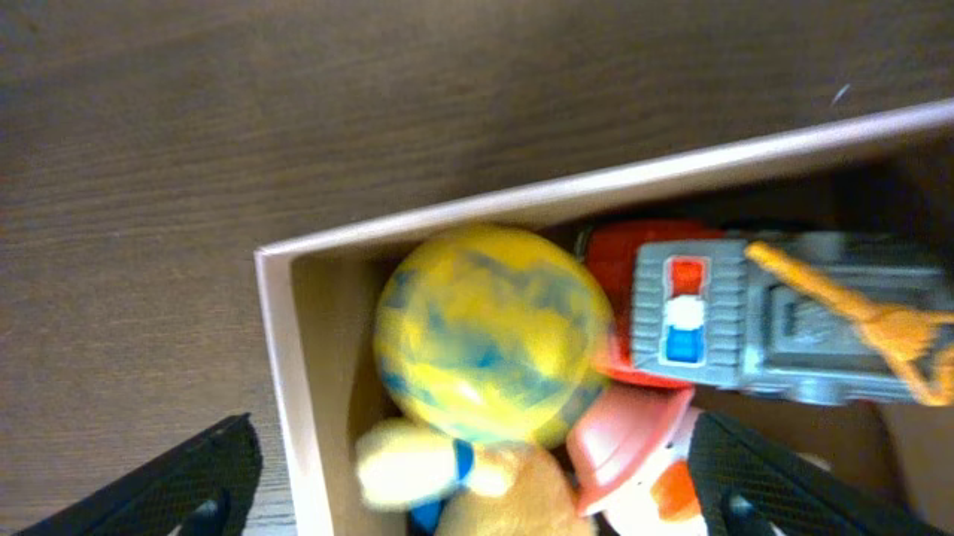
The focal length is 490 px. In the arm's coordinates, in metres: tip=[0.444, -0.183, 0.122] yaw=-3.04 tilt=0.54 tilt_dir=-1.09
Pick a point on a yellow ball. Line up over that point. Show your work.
Yellow ball: at (495, 317)
Spot straight below the gripper: (506, 395)
Gap right in the picture ≈ -0.004 m
Gap up in the picture ≈ 0.022 m
Picture right, in the arm's axes = (cos(yaw), sin(yaw)) = (cos(-3.04), sin(-3.04)) = (-0.995, -0.101)
Picture up, in the arm's axes = (-sin(yaw), cos(yaw)) = (0.101, -0.995)
Move = gap right × picture right + gap up × picture up = -0.004 × (-0.995, -0.101) + 0.022 × (0.101, -0.995) = (0.006, -0.021) m
Target = tip + move = (0.444, -0.183) + (0.006, -0.021) = (0.450, -0.204) m
Distance to move = √(0.006² + (-0.021)²) = 0.022 m
Already lined up (within 0.02 m)? 0.022 ≥ 0.02, so no
